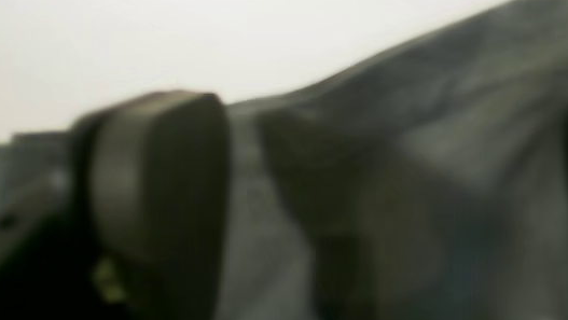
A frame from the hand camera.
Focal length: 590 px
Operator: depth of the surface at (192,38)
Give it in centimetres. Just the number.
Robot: 11.8
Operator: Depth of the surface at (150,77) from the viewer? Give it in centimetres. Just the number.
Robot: 12.5
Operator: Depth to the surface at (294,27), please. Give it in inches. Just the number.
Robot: 4.3
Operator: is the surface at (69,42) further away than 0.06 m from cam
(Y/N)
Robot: Y
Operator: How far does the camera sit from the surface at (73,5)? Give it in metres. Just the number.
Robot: 0.127
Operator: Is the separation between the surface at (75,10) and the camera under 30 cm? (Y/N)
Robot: Y
